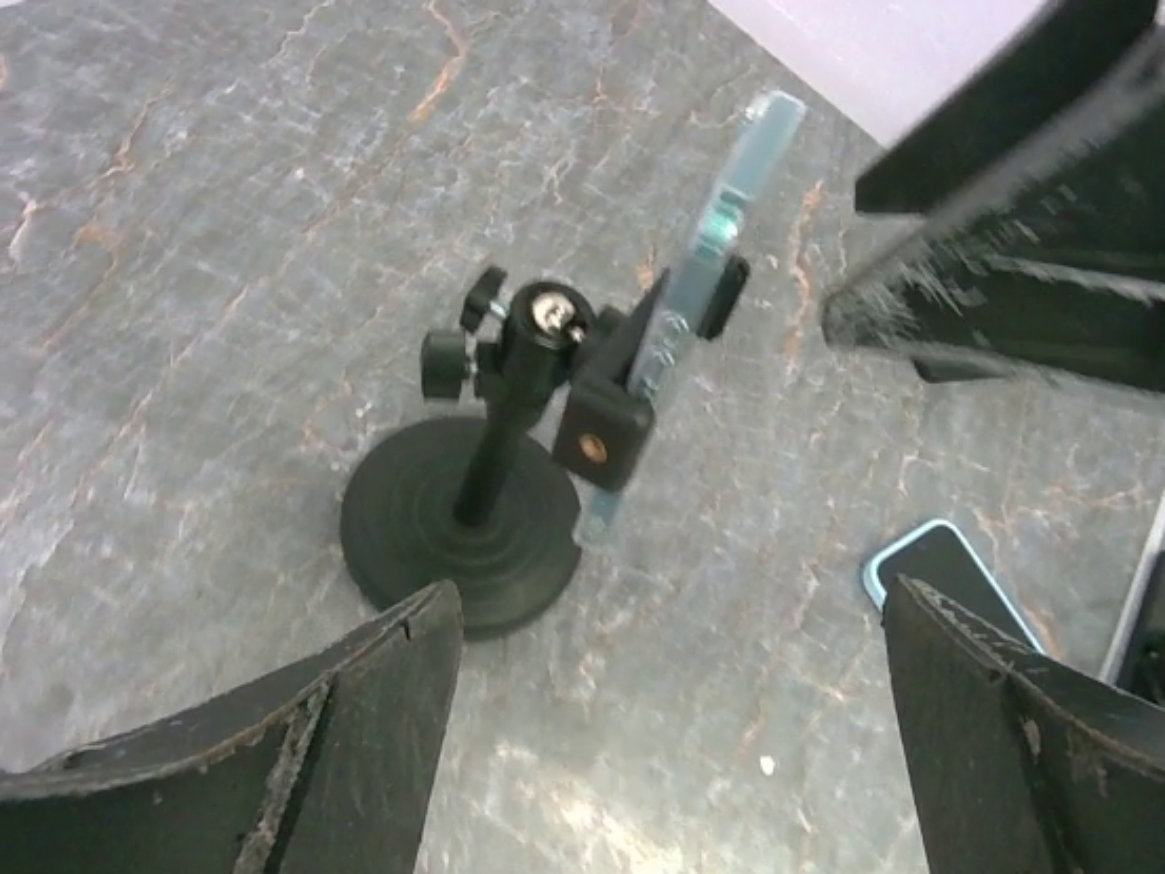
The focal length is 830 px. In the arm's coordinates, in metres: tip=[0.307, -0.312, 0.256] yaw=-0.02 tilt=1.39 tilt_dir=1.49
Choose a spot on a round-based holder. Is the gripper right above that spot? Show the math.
Round-based holder: at (512, 563)
Spot straight below the gripper: (497, 799)
Gap right in the picture: about -0.006 m
Gap up in the picture: about 0.102 m
Picture right, in the arm's axes = (cos(yaw), sin(yaw)) = (cos(-0.02), sin(-0.02)) = (1.000, -0.020)
Picture up, in the arm's axes = (-sin(yaw), cos(yaw)) = (0.020, 1.000)
Move = gap right * picture right + gap up * picture up = -0.006 * (1.000, -0.020) + 0.102 * (0.020, 1.000) = (-0.004, 0.102) m
Goal = tip + move = (0.307, -0.312) + (-0.004, 0.102) = (0.303, -0.210) m
Distance to move = sqrt((-0.004)^2 + 0.102^2) = 0.102 m
Lined up (within 0.02 m)? 0.102 >= 0.02, so no
